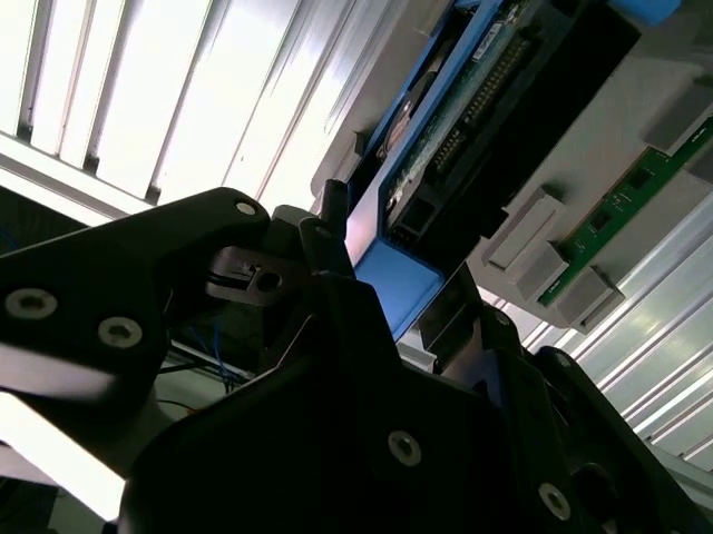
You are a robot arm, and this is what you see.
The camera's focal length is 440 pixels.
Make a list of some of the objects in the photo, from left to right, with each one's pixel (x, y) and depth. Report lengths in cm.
- green circuit board: [475, 89]; 10.1 cm
- green circuit board: [653, 169]; 23.5 cm

